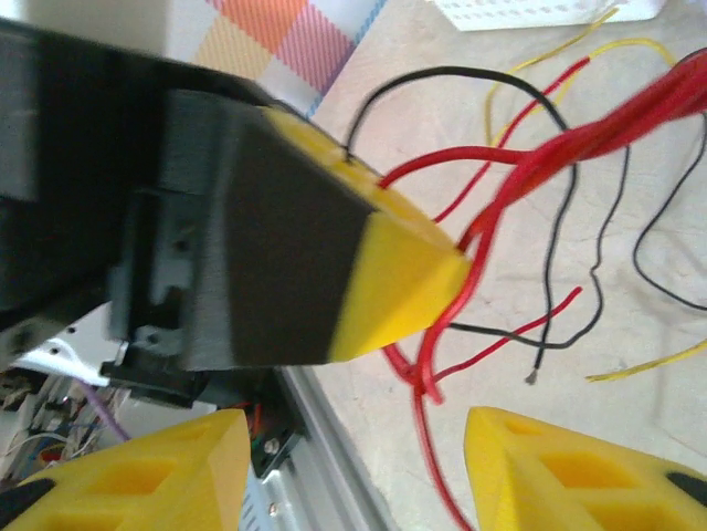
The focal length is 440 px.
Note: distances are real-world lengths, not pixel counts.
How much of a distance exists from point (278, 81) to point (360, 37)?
144 millimetres

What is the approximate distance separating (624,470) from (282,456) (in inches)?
14.01

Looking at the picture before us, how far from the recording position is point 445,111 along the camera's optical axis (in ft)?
1.323

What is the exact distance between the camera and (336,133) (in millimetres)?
545

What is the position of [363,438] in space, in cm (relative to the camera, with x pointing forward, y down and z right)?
(32.8, 13.0, 1.2)

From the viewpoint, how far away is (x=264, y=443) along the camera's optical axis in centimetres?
39.3

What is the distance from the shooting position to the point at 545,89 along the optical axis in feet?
1.072

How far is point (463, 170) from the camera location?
1.173 ft

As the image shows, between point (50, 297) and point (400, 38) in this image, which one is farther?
point (400, 38)

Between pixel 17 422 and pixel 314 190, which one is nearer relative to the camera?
pixel 314 190

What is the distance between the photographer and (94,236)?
0.082 metres

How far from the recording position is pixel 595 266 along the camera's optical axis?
0.250 m

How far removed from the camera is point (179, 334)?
4.00 inches

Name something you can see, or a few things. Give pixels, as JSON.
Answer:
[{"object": "red cable", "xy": [424, 375]}]

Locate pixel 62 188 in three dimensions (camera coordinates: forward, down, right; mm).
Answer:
(70, -13, -46)

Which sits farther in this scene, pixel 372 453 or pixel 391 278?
pixel 372 453

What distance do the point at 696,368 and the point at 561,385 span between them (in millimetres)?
62

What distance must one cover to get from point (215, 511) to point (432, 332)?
5.9cm
